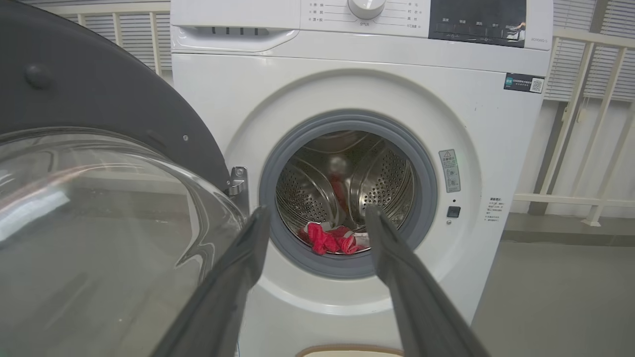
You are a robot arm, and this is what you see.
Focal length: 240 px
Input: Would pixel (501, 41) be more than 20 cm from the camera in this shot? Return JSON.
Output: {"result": true}
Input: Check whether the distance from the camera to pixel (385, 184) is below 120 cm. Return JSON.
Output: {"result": true}
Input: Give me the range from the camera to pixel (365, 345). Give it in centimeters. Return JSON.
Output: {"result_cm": 55.4}
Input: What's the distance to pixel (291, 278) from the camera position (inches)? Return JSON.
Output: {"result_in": 20.6}
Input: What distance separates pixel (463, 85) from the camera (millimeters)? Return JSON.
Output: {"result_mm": 376}
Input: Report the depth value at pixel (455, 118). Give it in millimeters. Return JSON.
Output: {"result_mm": 396}
